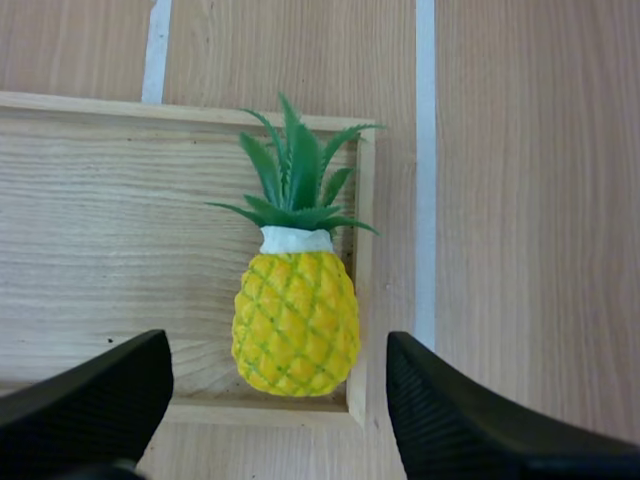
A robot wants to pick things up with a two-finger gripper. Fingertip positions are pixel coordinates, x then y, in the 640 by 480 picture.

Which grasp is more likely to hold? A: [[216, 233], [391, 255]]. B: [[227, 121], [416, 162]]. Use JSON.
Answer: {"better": "A", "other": "slips"}

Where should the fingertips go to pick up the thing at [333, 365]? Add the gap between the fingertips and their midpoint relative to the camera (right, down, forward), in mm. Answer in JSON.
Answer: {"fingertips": [[218, 290], [394, 239]], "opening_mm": 87, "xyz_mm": [-7, 10, 185]}

